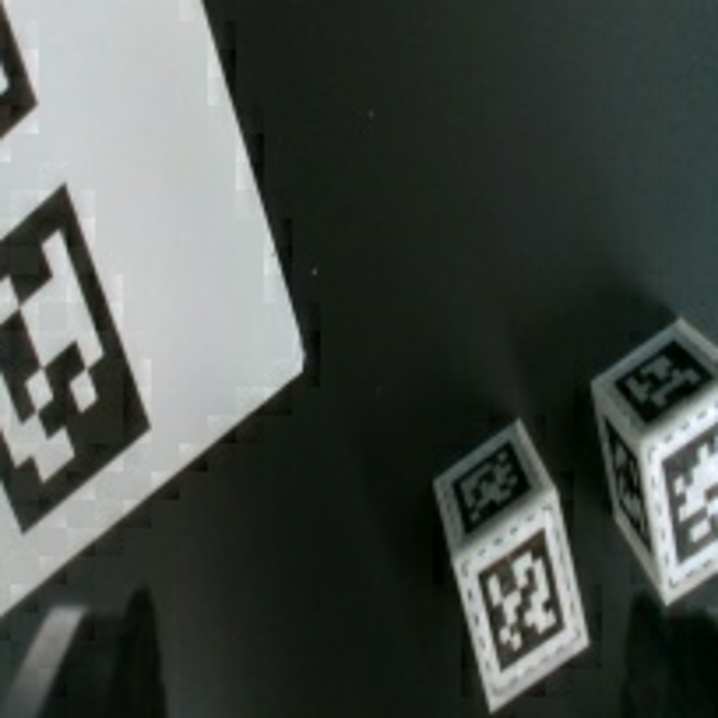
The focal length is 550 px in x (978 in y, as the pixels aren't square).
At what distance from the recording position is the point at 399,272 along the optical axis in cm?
17.3

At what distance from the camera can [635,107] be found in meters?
0.168

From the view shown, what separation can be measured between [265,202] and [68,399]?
0.234 ft

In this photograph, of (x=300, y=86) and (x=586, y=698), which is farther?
(x=586, y=698)

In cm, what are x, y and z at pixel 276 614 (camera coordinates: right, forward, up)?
(-2.8, 19.1, -4.9)

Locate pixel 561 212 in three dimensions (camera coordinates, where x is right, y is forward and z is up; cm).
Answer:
(6.2, 17.2, 2.5)

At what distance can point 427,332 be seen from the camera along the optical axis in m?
0.176

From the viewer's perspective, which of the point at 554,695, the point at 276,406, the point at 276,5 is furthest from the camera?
the point at 554,695

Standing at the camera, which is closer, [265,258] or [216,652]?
[265,258]

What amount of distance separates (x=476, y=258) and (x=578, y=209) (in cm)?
3.2

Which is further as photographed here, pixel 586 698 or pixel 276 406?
pixel 586 698

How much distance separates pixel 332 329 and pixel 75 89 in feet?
0.274

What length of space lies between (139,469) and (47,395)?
0.099ft

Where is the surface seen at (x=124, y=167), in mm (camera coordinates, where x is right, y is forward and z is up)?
(-69, 163, 32)

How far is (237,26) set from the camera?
158 millimetres

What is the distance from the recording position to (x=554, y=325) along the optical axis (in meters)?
0.178

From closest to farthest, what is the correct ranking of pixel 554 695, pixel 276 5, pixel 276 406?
pixel 276 5 → pixel 276 406 → pixel 554 695

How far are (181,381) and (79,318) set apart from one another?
0.032 meters

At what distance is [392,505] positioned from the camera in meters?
0.186

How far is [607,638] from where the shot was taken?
200 mm

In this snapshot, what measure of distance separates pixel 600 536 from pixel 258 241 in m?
0.128

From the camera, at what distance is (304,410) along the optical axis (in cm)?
17.9

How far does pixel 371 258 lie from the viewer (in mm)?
171
